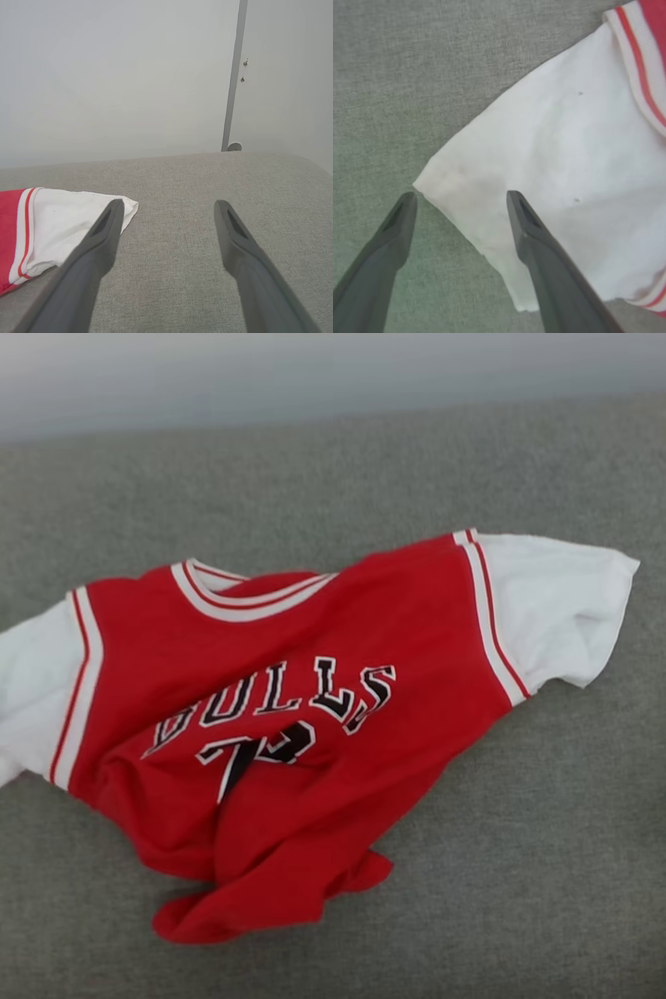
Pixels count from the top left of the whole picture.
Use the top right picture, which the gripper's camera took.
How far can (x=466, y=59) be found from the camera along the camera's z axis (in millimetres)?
119

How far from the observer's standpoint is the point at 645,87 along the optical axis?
12.4 centimetres

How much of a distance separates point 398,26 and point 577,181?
127 millimetres

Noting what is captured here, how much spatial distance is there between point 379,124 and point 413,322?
0.110m

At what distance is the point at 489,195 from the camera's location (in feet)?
0.383

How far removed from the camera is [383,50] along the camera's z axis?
0.114 metres

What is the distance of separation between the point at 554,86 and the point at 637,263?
99mm

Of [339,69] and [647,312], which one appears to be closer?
[339,69]

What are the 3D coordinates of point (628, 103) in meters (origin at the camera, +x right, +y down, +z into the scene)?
(0.066, -0.033, 0.126)

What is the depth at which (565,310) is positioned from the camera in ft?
0.199

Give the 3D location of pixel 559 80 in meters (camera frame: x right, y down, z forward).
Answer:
(0.031, -0.045, 0.122)

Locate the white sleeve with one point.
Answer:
[564,175]

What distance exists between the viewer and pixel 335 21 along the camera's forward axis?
0.111m

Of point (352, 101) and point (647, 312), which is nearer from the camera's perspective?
point (352, 101)

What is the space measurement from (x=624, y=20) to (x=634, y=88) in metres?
0.035

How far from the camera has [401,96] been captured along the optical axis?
116 millimetres

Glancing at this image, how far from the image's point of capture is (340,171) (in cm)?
11.3
